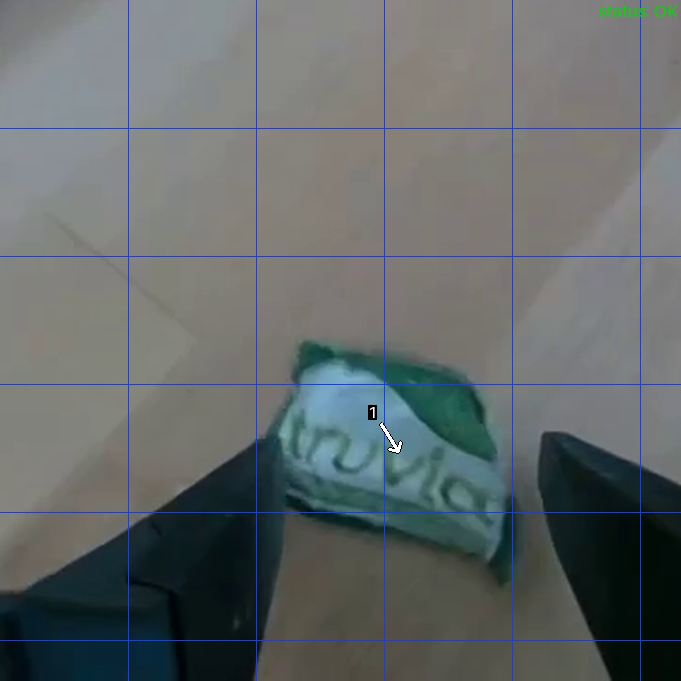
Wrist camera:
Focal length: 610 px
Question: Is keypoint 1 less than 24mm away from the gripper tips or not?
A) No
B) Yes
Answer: B

